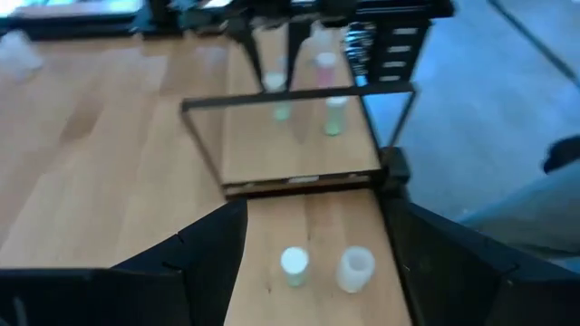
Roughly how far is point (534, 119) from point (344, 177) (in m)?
1.832

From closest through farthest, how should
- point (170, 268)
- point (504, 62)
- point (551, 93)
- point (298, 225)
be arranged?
point (170, 268) < point (298, 225) < point (551, 93) < point (504, 62)

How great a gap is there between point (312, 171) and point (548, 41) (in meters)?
2.711

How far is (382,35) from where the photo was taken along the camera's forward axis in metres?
0.688

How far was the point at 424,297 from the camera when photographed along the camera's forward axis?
0.085 meters

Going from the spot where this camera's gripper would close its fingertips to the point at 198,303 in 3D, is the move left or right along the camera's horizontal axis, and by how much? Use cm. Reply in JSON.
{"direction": "left", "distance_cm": 3.2}

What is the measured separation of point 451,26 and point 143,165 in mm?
2584

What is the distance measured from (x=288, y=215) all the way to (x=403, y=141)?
1310 millimetres

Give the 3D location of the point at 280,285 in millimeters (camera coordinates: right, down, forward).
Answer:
(-14, 135, 329)

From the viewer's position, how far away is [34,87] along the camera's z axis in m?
0.549

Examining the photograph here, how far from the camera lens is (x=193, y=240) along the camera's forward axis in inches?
2.87

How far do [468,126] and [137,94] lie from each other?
5.423 feet

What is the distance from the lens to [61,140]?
1.533 ft

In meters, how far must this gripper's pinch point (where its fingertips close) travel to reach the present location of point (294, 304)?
0.247

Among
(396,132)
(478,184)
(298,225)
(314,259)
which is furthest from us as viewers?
(478,184)

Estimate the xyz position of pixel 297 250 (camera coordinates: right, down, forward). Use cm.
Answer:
(0.5, 8.4, 29.1)

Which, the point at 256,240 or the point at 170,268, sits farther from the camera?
the point at 256,240

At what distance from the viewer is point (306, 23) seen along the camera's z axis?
31.7cm

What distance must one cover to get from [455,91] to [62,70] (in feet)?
6.263

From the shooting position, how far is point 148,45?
2.064ft

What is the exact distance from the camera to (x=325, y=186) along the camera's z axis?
0.417m

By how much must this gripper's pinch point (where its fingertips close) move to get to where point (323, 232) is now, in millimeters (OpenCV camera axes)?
(29, 64, 257)

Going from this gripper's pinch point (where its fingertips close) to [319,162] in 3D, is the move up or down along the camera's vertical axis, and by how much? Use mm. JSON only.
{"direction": "up", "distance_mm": 23}

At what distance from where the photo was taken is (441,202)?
131.7 centimetres

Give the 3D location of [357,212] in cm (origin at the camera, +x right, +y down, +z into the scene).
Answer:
(8.5, 6.1, 38.3)

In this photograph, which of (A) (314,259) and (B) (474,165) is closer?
(A) (314,259)

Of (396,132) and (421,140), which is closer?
(396,132)
